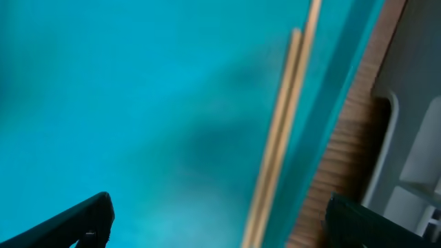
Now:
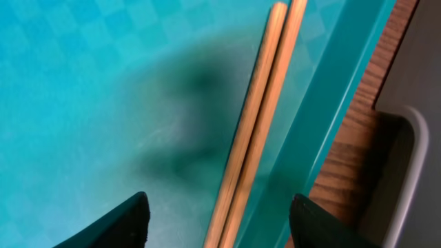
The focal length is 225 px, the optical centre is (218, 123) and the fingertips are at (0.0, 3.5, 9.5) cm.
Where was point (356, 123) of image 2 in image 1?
[359, 105]
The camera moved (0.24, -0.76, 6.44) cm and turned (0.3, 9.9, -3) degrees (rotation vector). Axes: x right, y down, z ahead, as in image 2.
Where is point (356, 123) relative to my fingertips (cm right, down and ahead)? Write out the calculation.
In image 1: (359, 105)
Lens distortion: small
Corrected for the turn = (359, 105) rotated by (-0.3, -9.9, 3) degrees = (310, 113)
Parallax in x = 310 − 356 = -46 px
Pixels from centre = 310 − 218 = 92 px
Depth = (focal length × move right − pixels from centre × move ahead) ÷ parallax = (225 × 0.24 − 92 × 6.44) ÷ (-46) = (54 − 592.48) ÷ (-46) = -538.48 ÷ (-46) = 11.7 cm
Right of the camera = (x − centre x) × depth ÷ focal length = (356 − 218) × 11.7 ÷ 225 = 7.2 cm
Down from the camera = (y − centre y) × depth ÷ focal length = (123 − 123) × 11.7 ÷ 225 = 0.0 cm
Offset = (right, down, depth) − fingertips = (7.2, 0.0, 11.7) − (0.0, 3.5, 9.5) = (7.2, -3.5, 2.2) cm
Between the fingers? no
